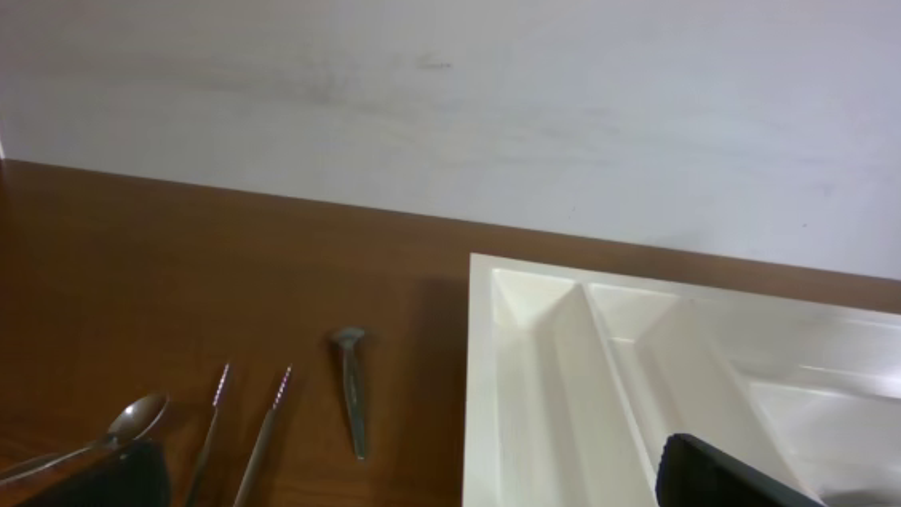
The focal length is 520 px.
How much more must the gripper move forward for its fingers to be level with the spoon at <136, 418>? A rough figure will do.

17 cm

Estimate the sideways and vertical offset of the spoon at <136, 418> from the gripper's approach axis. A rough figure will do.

17 cm left / 14 cm down

